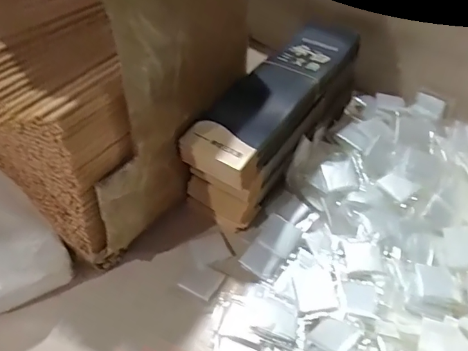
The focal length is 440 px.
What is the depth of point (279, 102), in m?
0.487
